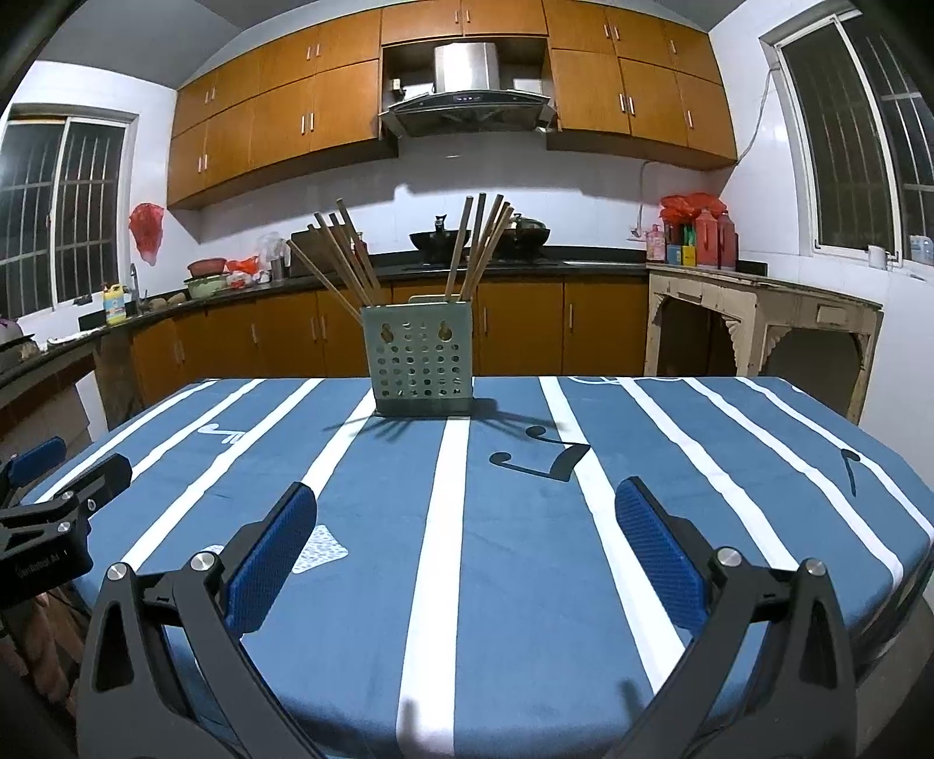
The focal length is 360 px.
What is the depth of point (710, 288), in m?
0.932
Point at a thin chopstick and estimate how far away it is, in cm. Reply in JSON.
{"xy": [374, 278], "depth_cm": 39.0}
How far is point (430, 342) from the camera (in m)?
0.427
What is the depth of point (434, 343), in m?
0.428
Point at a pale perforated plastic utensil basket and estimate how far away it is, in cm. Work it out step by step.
Pixel: (420, 344)
Edges: (367, 356), (471, 355)
Apparent size = sqrt((471 - 367)**2 + (356 - 355)**2) = 104 px
Real size ~ 13.0 cm
Depth = focal length * real size / apparent size = 360 * 13.0 / 104 = 45.0 cm
